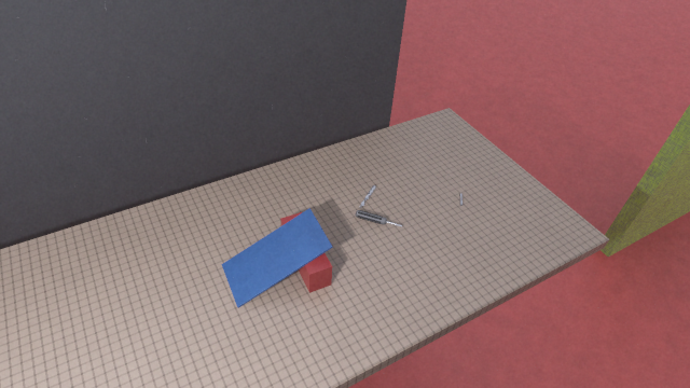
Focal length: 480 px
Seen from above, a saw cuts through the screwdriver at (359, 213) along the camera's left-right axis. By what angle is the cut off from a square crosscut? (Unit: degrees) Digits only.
74

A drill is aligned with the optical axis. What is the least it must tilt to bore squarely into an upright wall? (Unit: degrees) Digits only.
44

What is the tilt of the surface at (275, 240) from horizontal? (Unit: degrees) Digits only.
24

